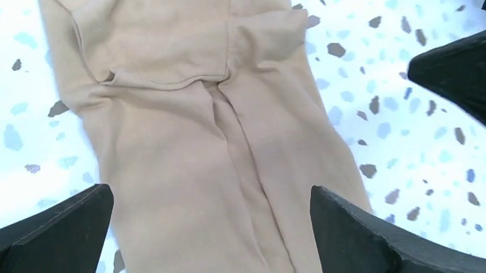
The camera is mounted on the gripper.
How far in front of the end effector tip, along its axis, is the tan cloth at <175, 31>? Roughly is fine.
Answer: 0.20 m
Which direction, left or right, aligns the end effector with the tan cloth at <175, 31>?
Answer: Left
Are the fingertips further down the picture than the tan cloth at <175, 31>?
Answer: Yes
